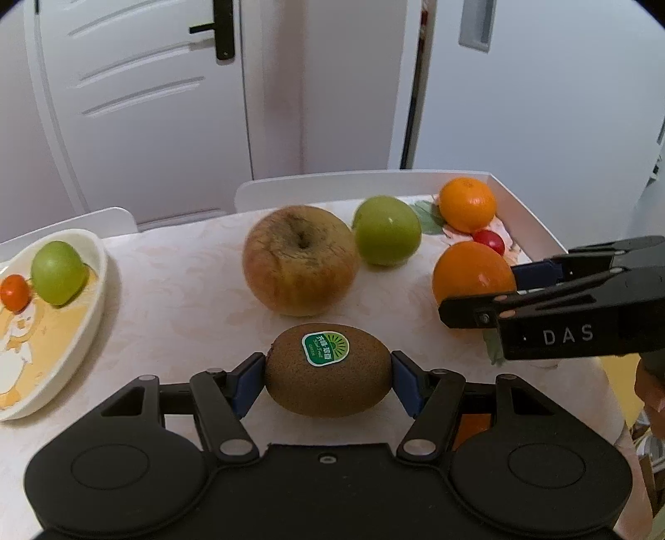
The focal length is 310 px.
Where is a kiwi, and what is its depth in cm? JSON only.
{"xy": [347, 383], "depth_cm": 12.4}
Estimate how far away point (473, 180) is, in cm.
26.5
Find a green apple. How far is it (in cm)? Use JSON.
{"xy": [386, 227], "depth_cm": 21.3}
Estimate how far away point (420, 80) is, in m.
0.28
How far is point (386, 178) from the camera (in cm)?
28.0
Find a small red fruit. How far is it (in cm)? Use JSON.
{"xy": [486, 235], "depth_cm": 24.4}
